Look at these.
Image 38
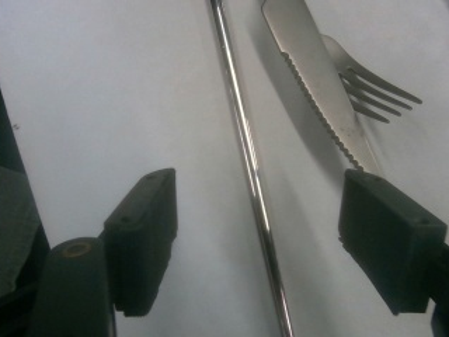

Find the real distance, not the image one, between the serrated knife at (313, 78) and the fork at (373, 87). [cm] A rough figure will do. 4
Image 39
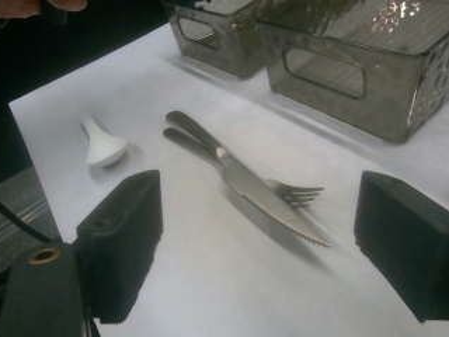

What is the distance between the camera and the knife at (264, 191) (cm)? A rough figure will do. 22
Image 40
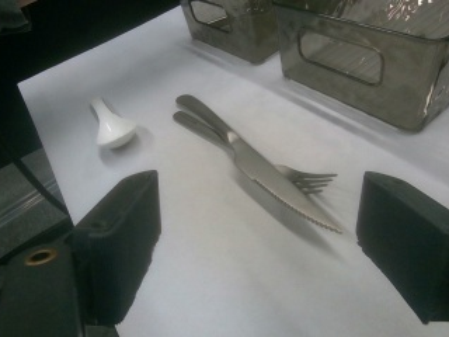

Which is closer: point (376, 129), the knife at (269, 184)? knife at (269, 184)
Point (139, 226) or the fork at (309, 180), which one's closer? point (139, 226)
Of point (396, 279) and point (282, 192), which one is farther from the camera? point (282, 192)
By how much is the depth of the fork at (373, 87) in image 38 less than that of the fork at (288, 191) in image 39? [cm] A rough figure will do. 8
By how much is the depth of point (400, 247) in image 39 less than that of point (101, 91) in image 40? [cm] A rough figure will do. 31
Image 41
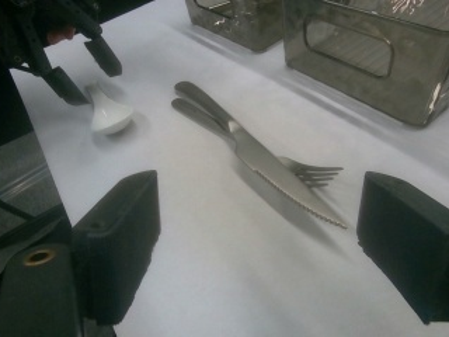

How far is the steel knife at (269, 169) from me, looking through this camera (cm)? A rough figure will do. 21
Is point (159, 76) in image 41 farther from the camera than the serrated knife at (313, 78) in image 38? Yes.
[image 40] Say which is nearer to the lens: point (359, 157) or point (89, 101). point (359, 157)
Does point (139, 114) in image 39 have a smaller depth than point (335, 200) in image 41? No.
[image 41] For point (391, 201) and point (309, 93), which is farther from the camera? point (309, 93)
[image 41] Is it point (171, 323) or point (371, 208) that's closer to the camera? point (371, 208)
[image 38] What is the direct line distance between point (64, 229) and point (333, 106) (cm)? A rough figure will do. 13
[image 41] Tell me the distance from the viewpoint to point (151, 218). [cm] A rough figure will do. 9
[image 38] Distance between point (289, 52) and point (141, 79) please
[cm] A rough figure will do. 7
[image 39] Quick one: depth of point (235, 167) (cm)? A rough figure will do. 24
